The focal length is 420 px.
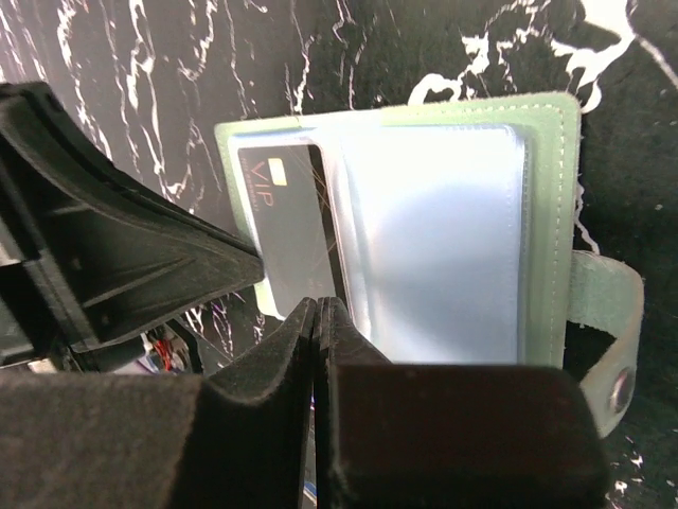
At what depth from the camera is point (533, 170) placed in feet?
0.36

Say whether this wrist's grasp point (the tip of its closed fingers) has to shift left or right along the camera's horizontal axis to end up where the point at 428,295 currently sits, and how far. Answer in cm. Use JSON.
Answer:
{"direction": "right", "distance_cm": 3.9}

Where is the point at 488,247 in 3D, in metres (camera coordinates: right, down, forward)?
(0.044, -0.003, 0.122)

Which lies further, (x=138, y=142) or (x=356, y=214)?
(x=138, y=142)

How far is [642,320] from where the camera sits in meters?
0.11

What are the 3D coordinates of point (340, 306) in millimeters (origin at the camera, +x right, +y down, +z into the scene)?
(0, 15, 130)

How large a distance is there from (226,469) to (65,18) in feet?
1.21

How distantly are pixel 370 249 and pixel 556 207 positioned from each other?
66mm

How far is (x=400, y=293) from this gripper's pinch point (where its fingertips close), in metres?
0.03

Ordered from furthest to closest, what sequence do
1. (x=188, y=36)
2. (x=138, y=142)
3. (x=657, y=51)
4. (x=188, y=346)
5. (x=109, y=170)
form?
1. (x=188, y=346)
2. (x=138, y=142)
3. (x=188, y=36)
4. (x=109, y=170)
5. (x=657, y=51)

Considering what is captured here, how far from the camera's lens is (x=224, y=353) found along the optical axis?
32.1 cm

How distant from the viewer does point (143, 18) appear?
22.1 centimetres

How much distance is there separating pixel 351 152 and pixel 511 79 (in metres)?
0.06

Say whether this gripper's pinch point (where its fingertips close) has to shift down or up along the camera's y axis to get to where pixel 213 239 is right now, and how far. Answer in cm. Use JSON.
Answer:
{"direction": "up", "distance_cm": 2.6}

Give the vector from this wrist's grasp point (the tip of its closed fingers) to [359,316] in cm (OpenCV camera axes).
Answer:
(1.6, 0.7, 2.5)

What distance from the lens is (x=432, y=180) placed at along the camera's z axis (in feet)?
0.42

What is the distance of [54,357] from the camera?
160mm

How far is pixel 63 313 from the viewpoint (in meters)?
0.16

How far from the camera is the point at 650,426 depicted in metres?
0.12

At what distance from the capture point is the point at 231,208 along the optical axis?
0.759ft

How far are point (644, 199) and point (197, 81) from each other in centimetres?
19.6

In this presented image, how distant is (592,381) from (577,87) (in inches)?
2.73

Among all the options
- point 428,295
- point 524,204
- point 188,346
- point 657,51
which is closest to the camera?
point 657,51

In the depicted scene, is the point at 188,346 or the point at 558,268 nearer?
the point at 558,268

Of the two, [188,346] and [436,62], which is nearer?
[436,62]

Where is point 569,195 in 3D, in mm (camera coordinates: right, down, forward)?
(58, -16, 105)

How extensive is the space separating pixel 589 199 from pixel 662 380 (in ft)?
0.17
